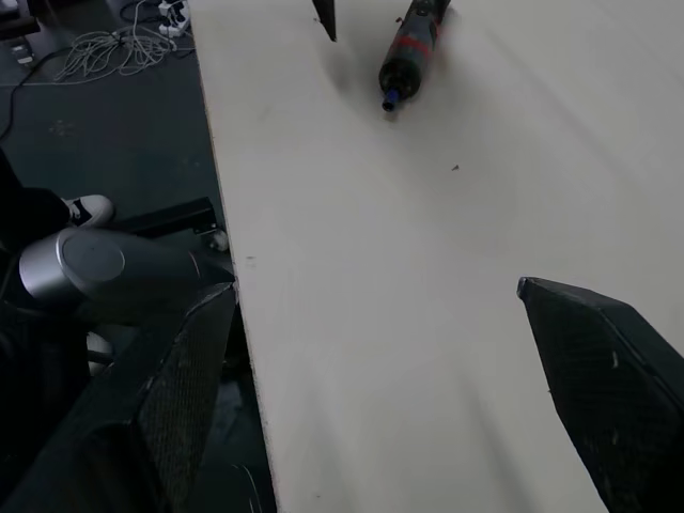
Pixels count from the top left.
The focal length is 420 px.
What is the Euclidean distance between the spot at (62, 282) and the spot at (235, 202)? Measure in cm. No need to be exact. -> 19 cm
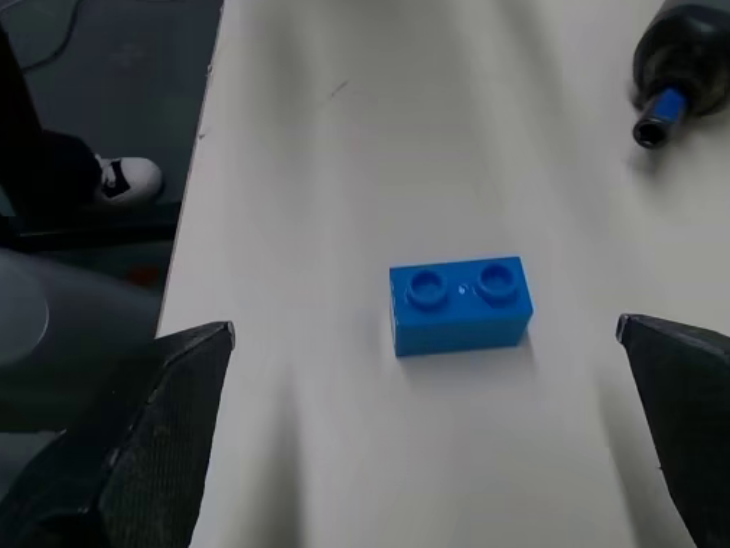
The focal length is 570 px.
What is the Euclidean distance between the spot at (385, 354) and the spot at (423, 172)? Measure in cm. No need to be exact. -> 6 cm
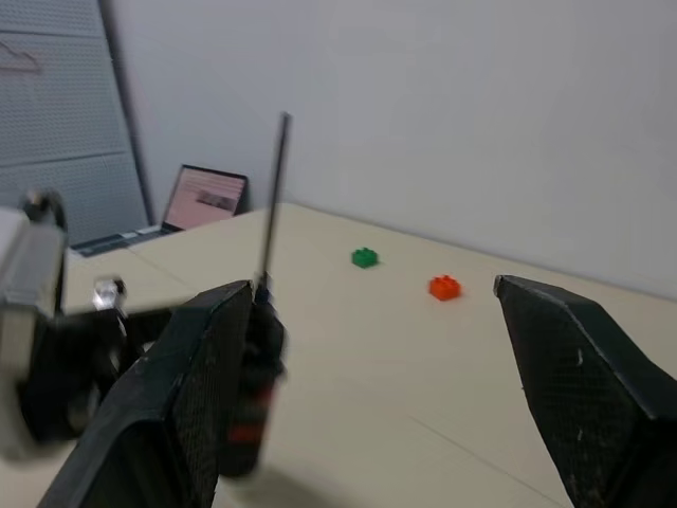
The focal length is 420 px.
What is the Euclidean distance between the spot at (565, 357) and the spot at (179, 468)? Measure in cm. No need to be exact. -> 7 cm
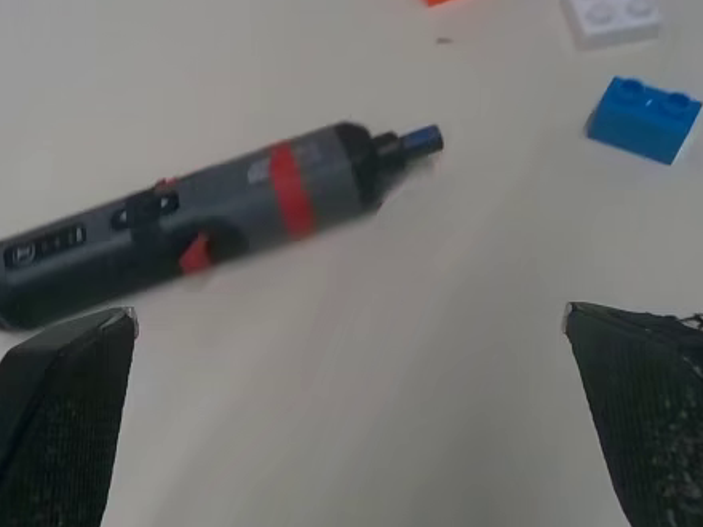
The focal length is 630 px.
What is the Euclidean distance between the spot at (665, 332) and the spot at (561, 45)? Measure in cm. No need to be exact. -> 23 cm
